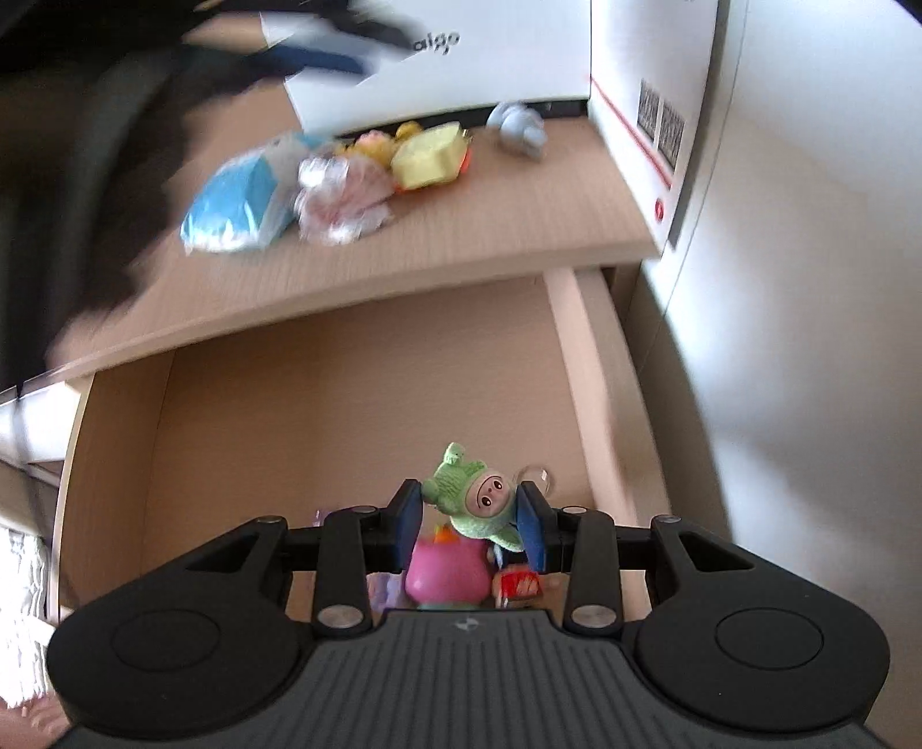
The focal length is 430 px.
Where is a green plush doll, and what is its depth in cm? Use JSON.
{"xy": [475, 495], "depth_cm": 12.3}
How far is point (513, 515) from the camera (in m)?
0.13
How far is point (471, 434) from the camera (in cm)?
33.6
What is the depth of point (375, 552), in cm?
9.0
